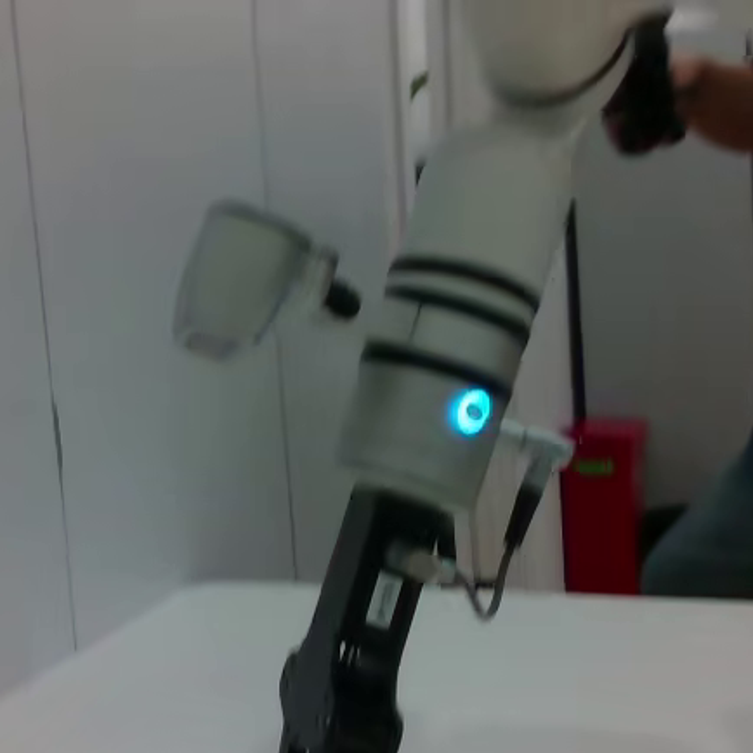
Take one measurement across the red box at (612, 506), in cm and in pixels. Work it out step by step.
True span ~ 21.3 cm
Edges: (563, 504), (643, 508)
Apparent span = sqrt((643 - 563)**2 + (508 - 504)**2) = 80 px
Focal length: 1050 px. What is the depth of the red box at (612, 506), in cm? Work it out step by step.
Depth = focal length * true span / apparent span = 1050 * 21.3 / 80 = 279.6 cm
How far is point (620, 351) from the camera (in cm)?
312.5
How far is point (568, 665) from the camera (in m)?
0.651
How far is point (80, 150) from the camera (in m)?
0.770
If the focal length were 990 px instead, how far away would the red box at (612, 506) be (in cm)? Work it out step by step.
Depth = focal length * true span / apparent span = 990 * 21.3 / 80 = 263.6 cm
